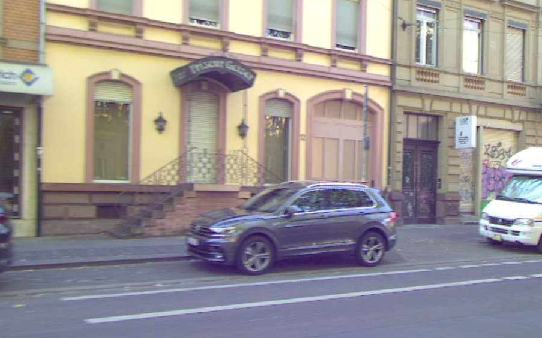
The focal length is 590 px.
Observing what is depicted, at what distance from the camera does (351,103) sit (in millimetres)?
19787

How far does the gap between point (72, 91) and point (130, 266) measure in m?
6.10

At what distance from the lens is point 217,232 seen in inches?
423

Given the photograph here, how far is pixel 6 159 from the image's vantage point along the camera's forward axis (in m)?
14.8

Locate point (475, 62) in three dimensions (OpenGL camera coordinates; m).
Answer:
(7.83, 3.95, -22.27)

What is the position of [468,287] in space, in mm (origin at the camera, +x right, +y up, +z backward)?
(2970, -1725, -8659)

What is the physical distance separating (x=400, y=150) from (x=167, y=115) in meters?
10.4

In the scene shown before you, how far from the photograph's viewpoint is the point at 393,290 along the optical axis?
8.62 meters

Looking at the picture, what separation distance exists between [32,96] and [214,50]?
5050mm

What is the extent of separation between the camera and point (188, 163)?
17.0m

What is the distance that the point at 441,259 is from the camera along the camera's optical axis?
1304 centimetres

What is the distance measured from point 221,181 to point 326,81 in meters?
5.35

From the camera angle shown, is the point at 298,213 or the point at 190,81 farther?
the point at 190,81

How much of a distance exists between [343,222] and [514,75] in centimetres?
1479

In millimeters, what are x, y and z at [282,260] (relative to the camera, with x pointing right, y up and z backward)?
(245, -1800, -11999)

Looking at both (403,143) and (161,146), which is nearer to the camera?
(161,146)

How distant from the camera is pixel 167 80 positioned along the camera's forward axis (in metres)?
16.5

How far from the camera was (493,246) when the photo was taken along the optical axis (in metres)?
15.1

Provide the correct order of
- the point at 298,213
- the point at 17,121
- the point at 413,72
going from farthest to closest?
the point at 413,72
the point at 17,121
the point at 298,213

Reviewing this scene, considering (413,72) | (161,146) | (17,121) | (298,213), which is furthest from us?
(413,72)

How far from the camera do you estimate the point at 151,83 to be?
16.4 m

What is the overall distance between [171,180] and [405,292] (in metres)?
9.55

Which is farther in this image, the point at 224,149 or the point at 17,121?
the point at 224,149
